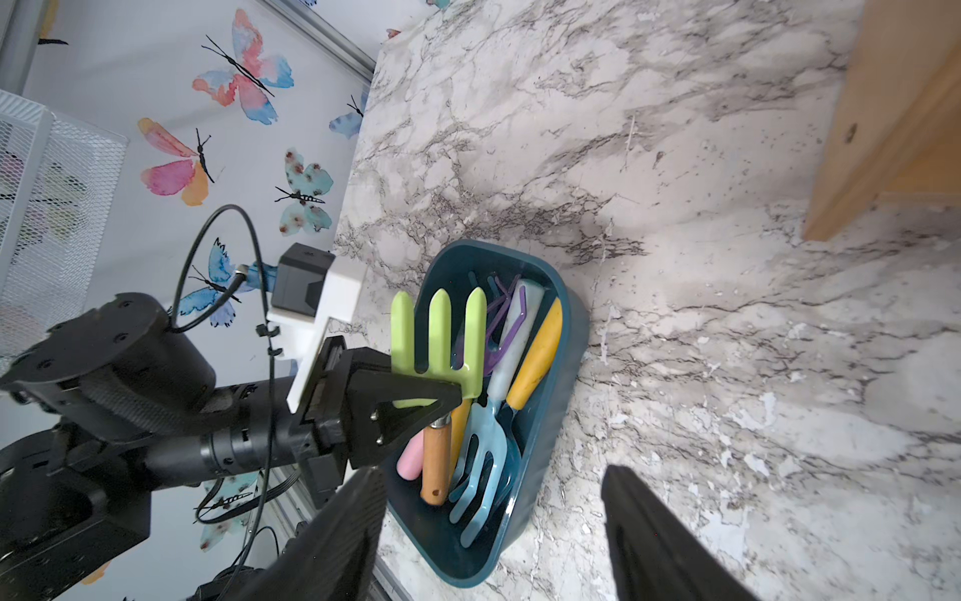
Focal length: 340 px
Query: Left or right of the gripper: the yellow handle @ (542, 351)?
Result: Right
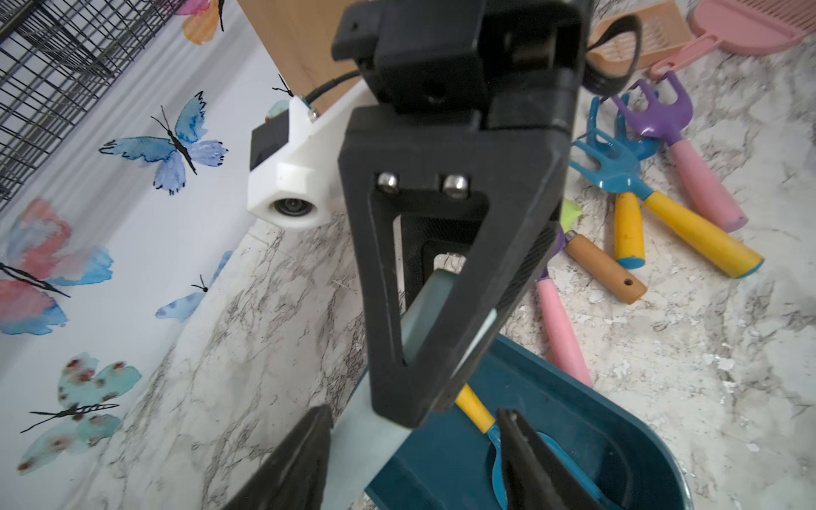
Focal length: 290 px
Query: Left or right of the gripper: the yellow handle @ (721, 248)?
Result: Right
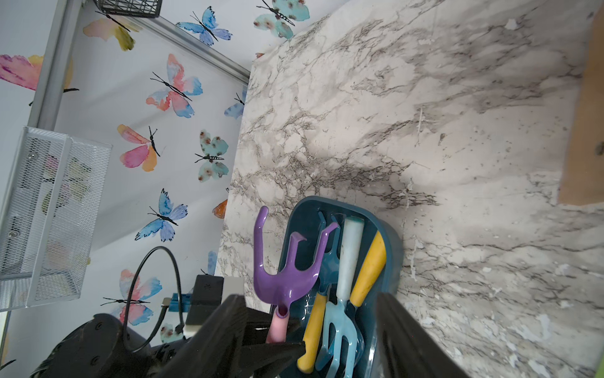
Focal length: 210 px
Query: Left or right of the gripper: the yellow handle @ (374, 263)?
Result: Right
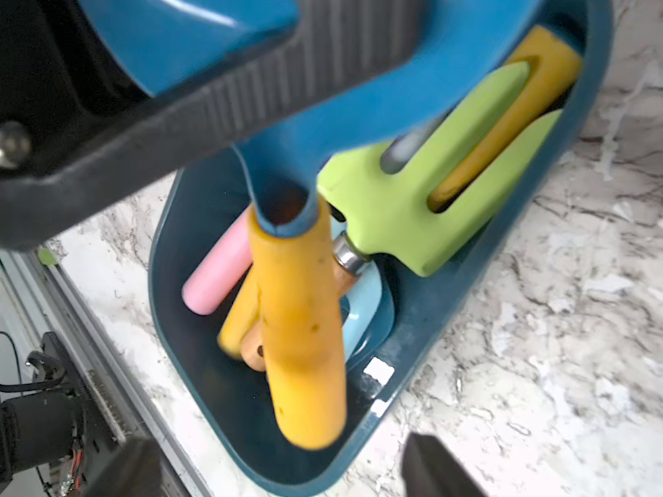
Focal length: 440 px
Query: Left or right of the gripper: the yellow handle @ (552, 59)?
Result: Right
